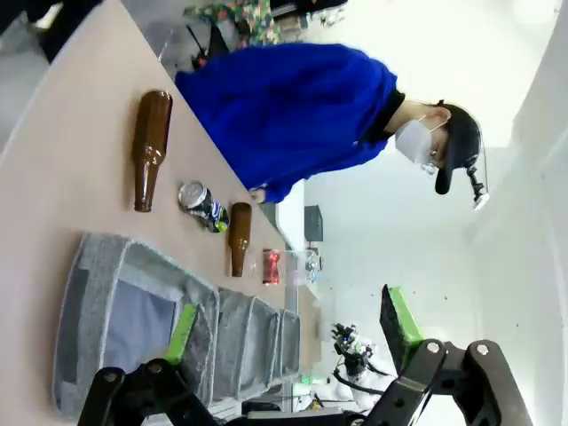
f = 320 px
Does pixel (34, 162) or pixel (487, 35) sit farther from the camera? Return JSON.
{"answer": "pixel (487, 35)"}
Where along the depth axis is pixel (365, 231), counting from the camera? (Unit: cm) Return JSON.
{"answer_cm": 390.9}
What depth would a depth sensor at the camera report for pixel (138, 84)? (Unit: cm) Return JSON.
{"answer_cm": 46.8}
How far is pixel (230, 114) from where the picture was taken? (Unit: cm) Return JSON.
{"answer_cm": 82.5}
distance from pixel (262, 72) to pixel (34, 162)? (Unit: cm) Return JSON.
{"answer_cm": 63.6}
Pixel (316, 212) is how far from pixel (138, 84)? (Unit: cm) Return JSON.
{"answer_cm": 210.1}
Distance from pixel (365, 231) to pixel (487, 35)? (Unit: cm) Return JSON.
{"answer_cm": 299.0}
